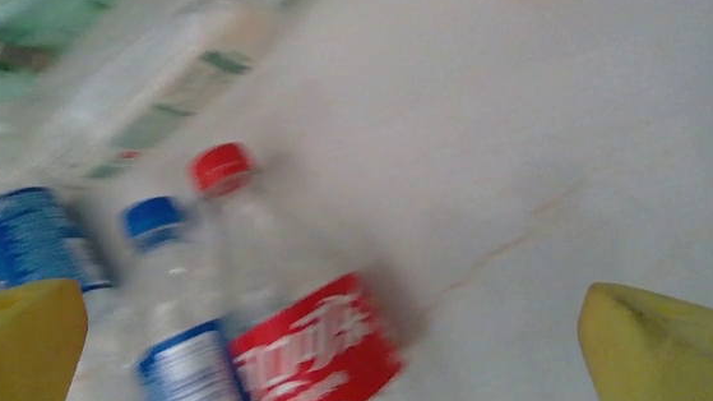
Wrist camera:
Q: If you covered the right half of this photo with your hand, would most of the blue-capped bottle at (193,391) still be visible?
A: yes
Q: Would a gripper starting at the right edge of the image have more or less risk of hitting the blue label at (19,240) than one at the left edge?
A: less
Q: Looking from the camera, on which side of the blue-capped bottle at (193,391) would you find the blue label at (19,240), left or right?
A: left
